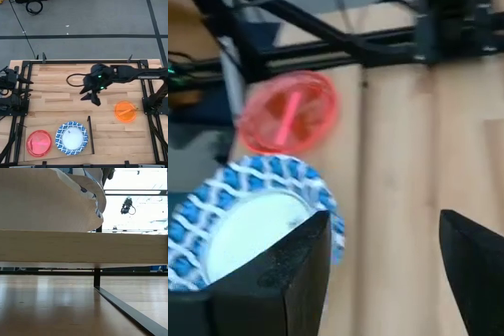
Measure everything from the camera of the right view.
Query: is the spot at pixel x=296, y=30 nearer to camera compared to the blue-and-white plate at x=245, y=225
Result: No.
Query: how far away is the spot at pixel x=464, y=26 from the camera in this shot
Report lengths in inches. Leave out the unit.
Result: 18
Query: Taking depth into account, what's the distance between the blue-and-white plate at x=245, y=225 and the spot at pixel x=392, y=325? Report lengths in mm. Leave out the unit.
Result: 201
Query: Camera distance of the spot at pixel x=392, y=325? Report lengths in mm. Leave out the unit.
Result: 350
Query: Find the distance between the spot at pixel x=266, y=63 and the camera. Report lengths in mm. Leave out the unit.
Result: 602
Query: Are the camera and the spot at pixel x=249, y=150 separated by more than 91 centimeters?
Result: No.
